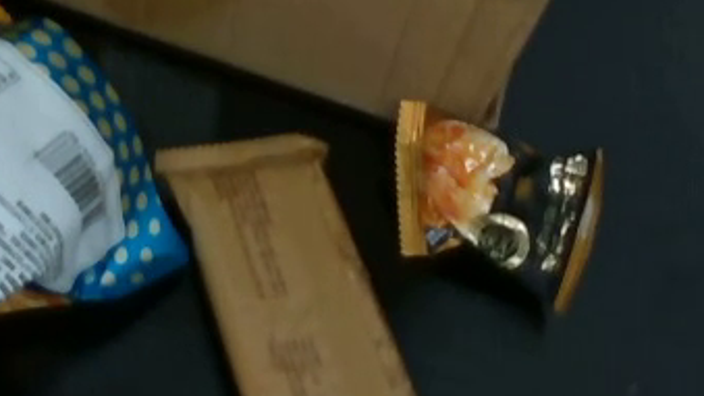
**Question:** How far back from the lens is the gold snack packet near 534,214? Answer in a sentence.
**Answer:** The range from the camera to the gold snack packet near 534,214 is 44.2 centimeters.

